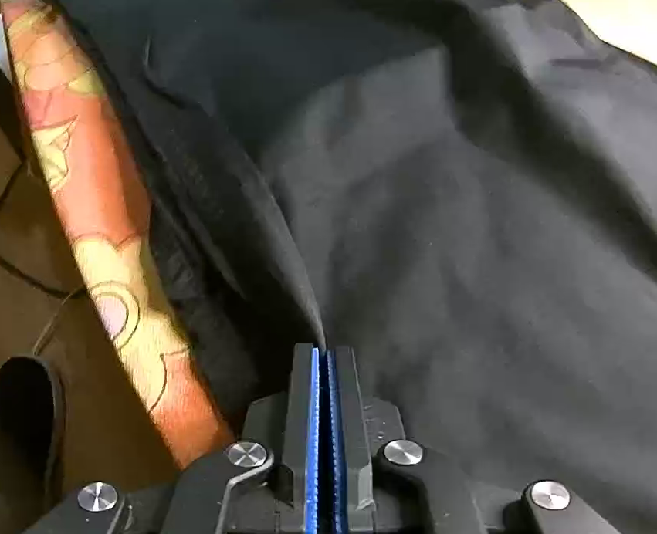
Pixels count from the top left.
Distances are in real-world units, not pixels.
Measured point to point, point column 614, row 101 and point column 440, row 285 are 13.0 centimetres apart.
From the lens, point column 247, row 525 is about 6.8 centimetres away.
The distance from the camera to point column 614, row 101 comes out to 17.9 centimetres.
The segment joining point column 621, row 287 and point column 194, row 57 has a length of 19.6 centimetres.
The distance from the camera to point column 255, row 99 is 17.5 centimetres.
